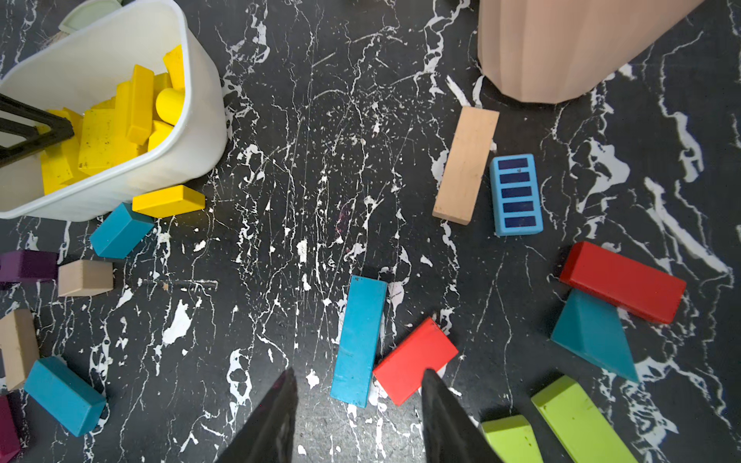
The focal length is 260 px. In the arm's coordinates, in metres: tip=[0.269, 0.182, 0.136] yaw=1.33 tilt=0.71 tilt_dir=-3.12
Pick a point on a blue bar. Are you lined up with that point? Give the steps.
Blue bar: pixel (358, 340)
Where the gripper would land if lowered vertically: (393, 335)
Error right in the image ≈ -0.026 m
Error up in the image ≈ -0.002 m
Image right, in the arm's axes = (cos(yaw), sin(yaw)) = (cos(1.33), sin(1.33)) = (0.238, 0.971)
Image up, in the arm's axes = (-sin(yaw), cos(yaw)) = (-0.971, 0.238)
Move = error right * image right + error up * image up = -0.026 * (0.238, 0.971) + (-0.002) * (-0.971, 0.238) = (-0.004, -0.026) m
Goal = tip + move = (0.269, 0.182) + (-0.004, -0.026) = (0.265, 0.156) m
Distance to move = sqrt((-0.004)^2 + (-0.026)^2) = 0.026 m
Lined up (within 0.02 m)? 0.026 >= 0.02, so no
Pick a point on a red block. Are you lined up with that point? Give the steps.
Red block: pixel (412, 360)
Where the gripper would land if lowered vertically: (393, 335)
Error right in the image ≈ 0.015 m
Error up in the image ≈ -0.014 m
Image right, in the arm's axes = (cos(yaw), sin(yaw)) = (cos(1.33), sin(1.33)) = (0.238, 0.971)
Image up, in the arm's axes = (-sin(yaw), cos(yaw)) = (-0.971, 0.238)
Move = error right * image right + error up * image up = 0.015 * (0.238, 0.971) + (-0.014) * (-0.971, 0.238) = (0.017, 0.011) m
Goal = tip + move = (0.269, 0.182) + (0.017, 0.011) = (0.286, 0.193) m
Distance to move = sqrt(0.017^2 + 0.011^2) = 0.02025 m
Lined up (within 0.02 m)? 0.02025 >= 0.02, so no
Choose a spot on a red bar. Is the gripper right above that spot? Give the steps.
Red bar: pixel (623, 281)
Where the gripper would land if lowered vertically: (393, 335)
Error right in the image ≈ 0.156 m
Error up in the image ≈ 0.040 m
Image right, in the arm's axes = (cos(yaw), sin(yaw)) = (cos(1.33), sin(1.33)) = (0.238, 0.971)
Image up, in the arm's axes = (-sin(yaw), cos(yaw)) = (-0.971, 0.238)
Move = error right * image right + error up * image up = 0.156 * (0.238, 0.971) + 0.040 * (-0.971, 0.238) = (-0.002, 0.161) m
Goal = tip + move = (0.269, 0.182) + (-0.002, 0.161) = (0.267, 0.343) m
Distance to move = sqrt((-0.002)^2 + 0.161^2) = 0.161 m
Lined up (within 0.02 m)? 0.161 >= 0.02, so no
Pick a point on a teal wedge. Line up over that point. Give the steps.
Teal wedge: pixel (593, 337)
Where the gripper would land if lowered vertically: (393, 335)
Error right in the image ≈ 0.127 m
Error up in the image ≈ 0.007 m
Image right, in the arm's axes = (cos(yaw), sin(yaw)) = (cos(1.33), sin(1.33)) = (0.238, 0.971)
Image up, in the arm's axes = (-sin(yaw), cos(yaw)) = (-0.971, 0.238)
Move = error right * image right + error up * image up = 0.127 * (0.238, 0.971) + 0.007 * (-0.971, 0.238) = (0.023, 0.125) m
Goal = tip + move = (0.269, 0.182) + (0.023, 0.125) = (0.292, 0.307) m
Distance to move = sqrt(0.023^2 + 0.125^2) = 0.127 m
Already lined up (within 0.02 m)? 0.127 >= 0.02, so no
